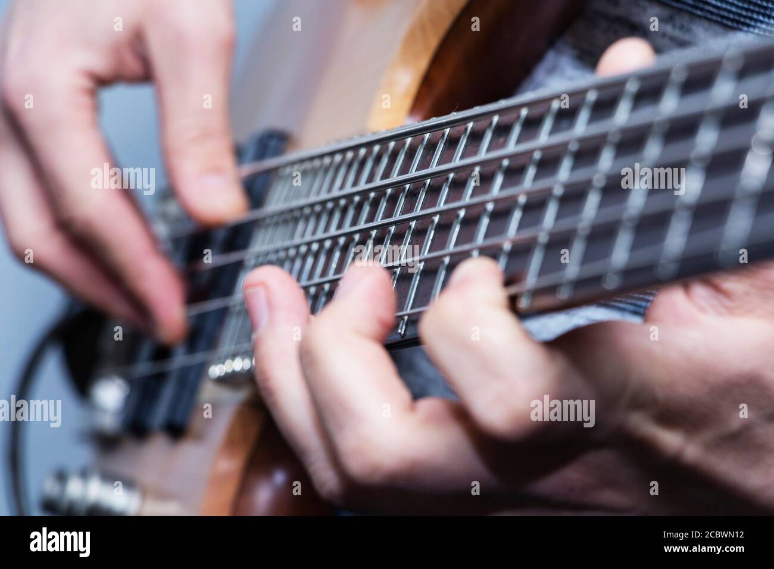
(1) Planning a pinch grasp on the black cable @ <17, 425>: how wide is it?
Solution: ~0.005 meters.
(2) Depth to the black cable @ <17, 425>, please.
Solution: ~0.365 meters.
